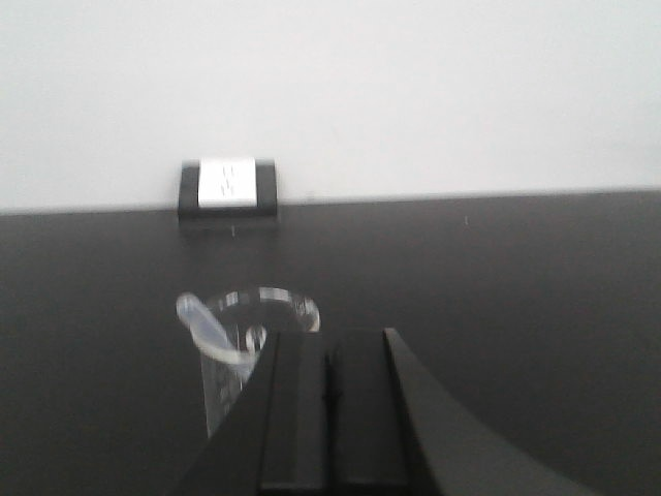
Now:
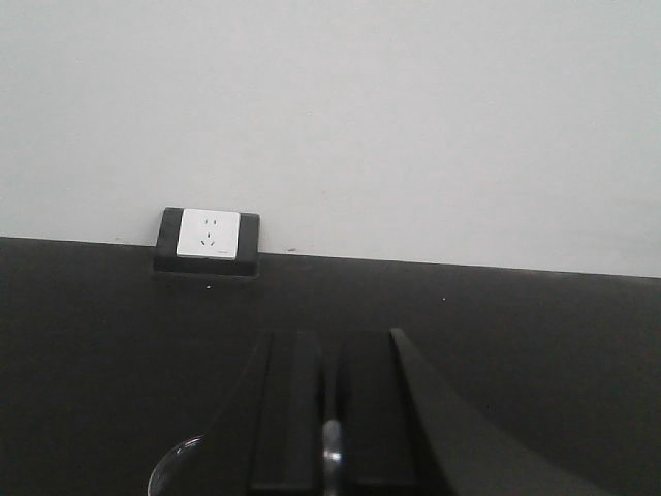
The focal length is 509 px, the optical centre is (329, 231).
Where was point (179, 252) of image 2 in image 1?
[201, 204]
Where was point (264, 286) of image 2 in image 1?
[287, 225]
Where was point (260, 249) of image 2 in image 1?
[279, 194]
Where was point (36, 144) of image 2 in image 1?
[54, 114]
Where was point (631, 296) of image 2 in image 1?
[656, 200]
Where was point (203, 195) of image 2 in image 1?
[218, 149]
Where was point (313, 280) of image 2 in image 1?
[334, 216]
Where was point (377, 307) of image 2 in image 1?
[399, 230]
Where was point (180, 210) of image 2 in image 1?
[197, 165]
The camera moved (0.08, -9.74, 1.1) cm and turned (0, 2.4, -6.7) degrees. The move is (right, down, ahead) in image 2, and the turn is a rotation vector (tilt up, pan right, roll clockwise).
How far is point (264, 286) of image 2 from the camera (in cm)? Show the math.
Same point in image 1: (287, 225)
Lens distortion: small
Corrected for the turn = (287, 225) rotated by (0, -2.4, 6.7) degrees = (266, 219)
Disparity in y = 219 - 286 = -67 px
Pixels from centre = 219 - 231 = -12 px
Depth = (focal length * move down - pixels from centre * move ahead) / disparity = (509 * (-9.74) - (-12) * 1.1) / (-67) = (-4957.66 - (-13.2)) / (-67) = -4944.46 / (-67) = 73.8 cm
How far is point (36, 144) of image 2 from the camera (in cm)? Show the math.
Same point in image 1: (54, 114)
Lens distortion: small
Corrected for the turn = (54, 114) rotated by (0, -2.4, 6.7) degrees = (42, 78)
Disparity in y = 78 - 144 = -66 px
Pixels from centre = 78 - 231 = -153 px
Depth = (focal length * move down - pixels from centre * move ahead) / disparity = (509 * (-9.74) - (-153) * 1.1) / (-66) = (-4957.66 - (-168.3)) / (-66) = -4789.36 / (-66) = 72.6 cm
